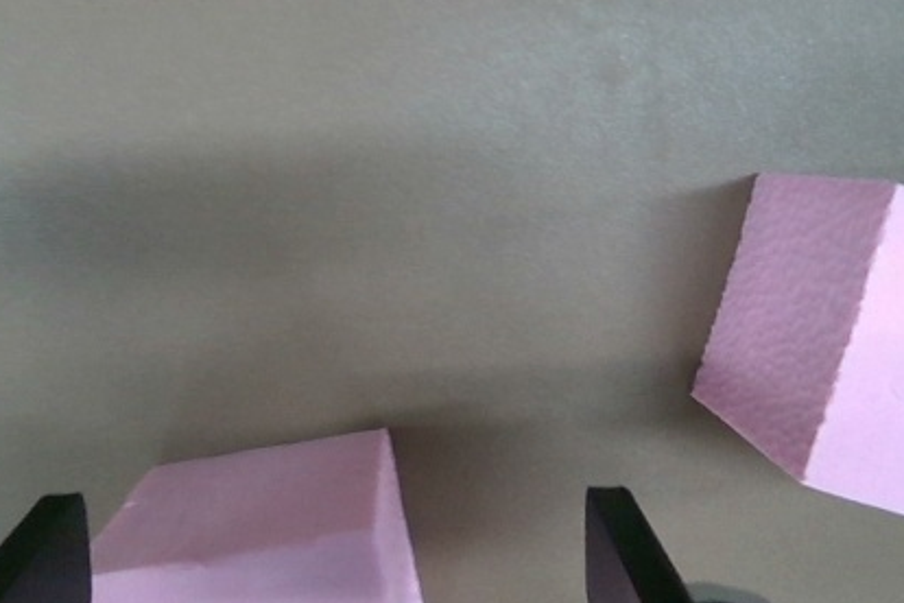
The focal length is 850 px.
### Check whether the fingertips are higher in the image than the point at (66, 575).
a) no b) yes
b

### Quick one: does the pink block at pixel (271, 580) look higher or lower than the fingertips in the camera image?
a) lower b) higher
a

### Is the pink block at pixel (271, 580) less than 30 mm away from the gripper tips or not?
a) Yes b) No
a

